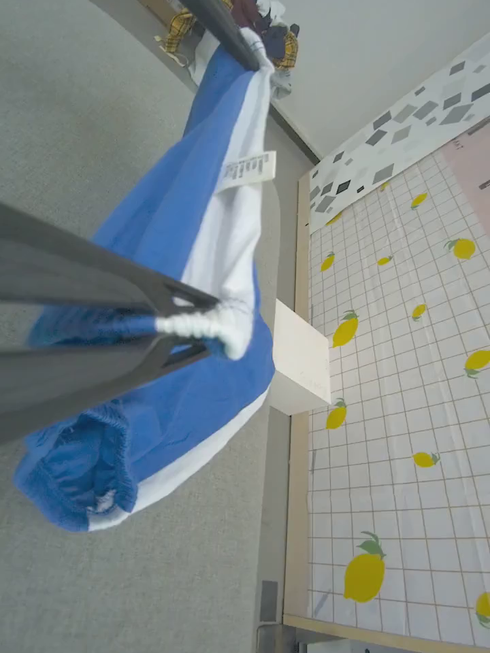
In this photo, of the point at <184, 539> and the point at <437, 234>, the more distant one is the point at <437, 234>.
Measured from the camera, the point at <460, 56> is 122 centimetres away.
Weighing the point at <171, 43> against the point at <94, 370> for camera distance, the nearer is the point at <94, 370>.
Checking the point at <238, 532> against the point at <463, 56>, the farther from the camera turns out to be the point at <463, 56>.
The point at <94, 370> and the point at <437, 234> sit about 104 centimetres from each other.
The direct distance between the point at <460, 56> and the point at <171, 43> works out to 118 centimetres.
